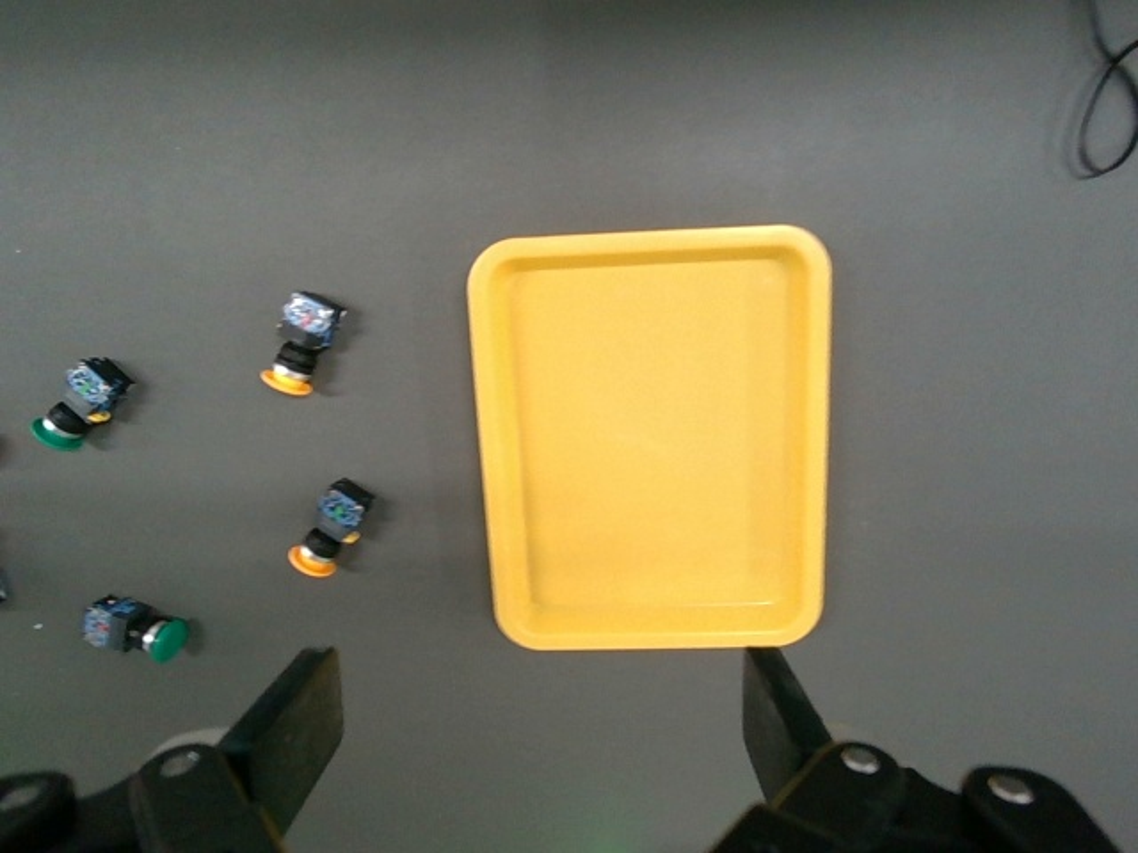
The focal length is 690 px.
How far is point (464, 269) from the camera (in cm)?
54.2
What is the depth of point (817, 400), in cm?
51.8
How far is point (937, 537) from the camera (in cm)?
56.2
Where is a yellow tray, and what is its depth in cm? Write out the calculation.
Pixel: (653, 363)
Opposite edges: (648, 233), (661, 647)
Size in pixels = √((661 − 648)² + (647 − 233)²) = 414 px
Actual size ≈ 33.1 cm
Depth = focal length × actual size / size in pixels = 690 × 33.1 / 414 = 55.2 cm
